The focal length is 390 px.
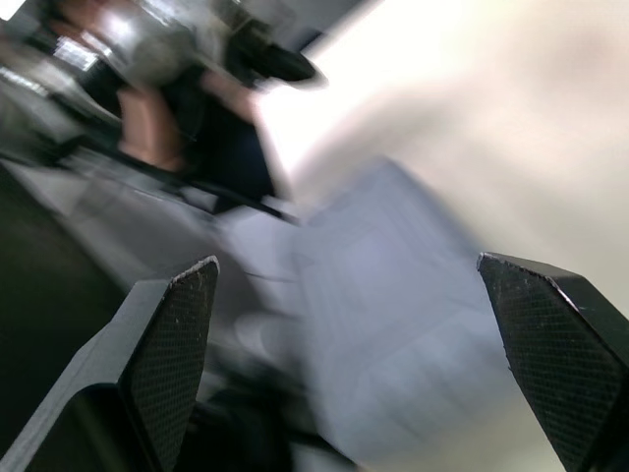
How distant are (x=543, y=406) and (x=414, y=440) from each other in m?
0.129

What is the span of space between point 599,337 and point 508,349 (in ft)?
0.102

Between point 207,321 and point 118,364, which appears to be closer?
point 118,364

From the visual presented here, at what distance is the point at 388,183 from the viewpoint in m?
0.296

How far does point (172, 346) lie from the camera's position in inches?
2.82

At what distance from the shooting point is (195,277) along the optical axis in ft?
0.283

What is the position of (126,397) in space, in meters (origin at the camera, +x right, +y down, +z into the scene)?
(-0.029, 0.025, 0.057)

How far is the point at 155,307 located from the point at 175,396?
0.058 ft

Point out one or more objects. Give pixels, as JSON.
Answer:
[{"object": "case", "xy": [393, 315]}]

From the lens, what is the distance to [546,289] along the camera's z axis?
73mm

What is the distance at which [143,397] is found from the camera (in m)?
0.061

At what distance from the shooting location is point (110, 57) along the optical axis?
8.77 inches

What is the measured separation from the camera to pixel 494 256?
9.8 centimetres

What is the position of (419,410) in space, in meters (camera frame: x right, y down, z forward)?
(0.051, 0.088, 0.191)

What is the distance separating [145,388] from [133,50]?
218mm

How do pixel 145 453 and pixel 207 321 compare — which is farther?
pixel 207 321

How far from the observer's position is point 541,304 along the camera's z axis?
75 mm
